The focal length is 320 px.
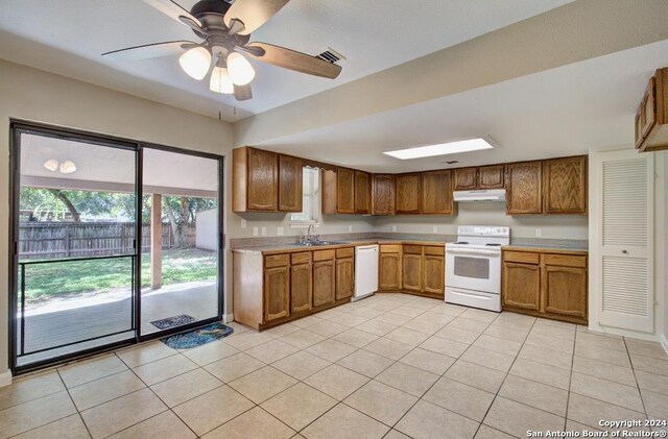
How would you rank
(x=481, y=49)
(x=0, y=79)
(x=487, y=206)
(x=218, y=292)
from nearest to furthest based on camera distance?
1. (x=481, y=49)
2. (x=0, y=79)
3. (x=218, y=292)
4. (x=487, y=206)

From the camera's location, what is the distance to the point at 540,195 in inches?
169

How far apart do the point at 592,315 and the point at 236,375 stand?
12.8ft

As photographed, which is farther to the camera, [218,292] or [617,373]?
[218,292]

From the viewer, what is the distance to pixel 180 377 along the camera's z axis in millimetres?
2529

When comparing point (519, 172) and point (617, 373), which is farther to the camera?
point (519, 172)

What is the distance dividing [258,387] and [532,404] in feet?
6.42

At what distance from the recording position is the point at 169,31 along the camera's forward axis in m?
2.01

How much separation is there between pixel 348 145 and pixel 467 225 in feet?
8.91

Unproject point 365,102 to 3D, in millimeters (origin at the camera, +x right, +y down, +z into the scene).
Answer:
(262, -962, 2600)

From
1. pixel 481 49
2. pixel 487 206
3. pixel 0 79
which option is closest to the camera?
pixel 481 49

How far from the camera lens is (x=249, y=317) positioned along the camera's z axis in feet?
12.2

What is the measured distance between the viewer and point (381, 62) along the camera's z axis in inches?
92.5

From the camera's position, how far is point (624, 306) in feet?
11.3

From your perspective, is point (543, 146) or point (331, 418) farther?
point (543, 146)

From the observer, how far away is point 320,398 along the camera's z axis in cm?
224

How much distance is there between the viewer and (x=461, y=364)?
2760mm

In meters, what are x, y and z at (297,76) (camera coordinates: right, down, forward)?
(-0.30, -1.18, 2.60)

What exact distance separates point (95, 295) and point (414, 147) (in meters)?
3.71

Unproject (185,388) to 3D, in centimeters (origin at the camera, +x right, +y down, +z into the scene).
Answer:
(-112, 127, 238)

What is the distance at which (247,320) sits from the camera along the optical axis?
3746mm

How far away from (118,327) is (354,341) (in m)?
2.40

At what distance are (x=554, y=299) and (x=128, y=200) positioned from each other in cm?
502
